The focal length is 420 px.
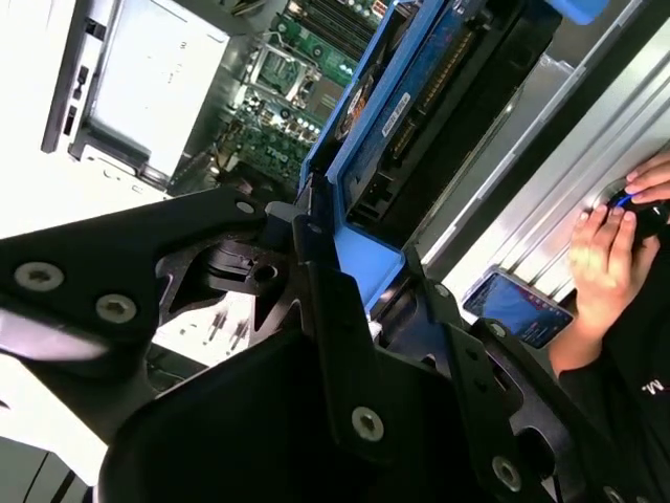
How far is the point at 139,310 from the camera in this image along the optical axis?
68mm

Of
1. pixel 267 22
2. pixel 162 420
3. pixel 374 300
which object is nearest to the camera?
pixel 162 420

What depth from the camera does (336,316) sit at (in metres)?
0.084

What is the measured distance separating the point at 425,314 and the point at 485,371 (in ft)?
0.081

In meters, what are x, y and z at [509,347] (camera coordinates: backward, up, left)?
(-0.115, -0.027, -0.049)

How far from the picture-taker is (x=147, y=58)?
315mm

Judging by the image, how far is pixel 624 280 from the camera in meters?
0.501

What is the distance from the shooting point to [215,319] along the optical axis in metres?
0.621

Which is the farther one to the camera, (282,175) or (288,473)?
(282,175)

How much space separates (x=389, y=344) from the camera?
4.92 inches

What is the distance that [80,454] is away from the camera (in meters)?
0.064

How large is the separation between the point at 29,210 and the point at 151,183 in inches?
12.95

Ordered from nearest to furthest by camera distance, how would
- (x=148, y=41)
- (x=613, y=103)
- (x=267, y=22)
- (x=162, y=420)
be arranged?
(x=162, y=420), (x=148, y=41), (x=267, y=22), (x=613, y=103)

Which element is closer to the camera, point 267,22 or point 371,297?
point 371,297

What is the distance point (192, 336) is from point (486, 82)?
637 millimetres

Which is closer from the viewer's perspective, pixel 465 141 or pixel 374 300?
pixel 465 141

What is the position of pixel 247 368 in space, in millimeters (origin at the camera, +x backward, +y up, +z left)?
(-73, -21, 15)

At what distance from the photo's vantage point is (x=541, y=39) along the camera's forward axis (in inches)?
4.14

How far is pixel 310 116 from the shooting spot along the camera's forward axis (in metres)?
0.468

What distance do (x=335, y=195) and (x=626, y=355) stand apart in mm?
626

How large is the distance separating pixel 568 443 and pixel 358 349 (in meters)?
0.055

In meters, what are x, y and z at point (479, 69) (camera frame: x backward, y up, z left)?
(-0.110, 0.048, -0.039)

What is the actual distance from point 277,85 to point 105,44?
7.21 inches
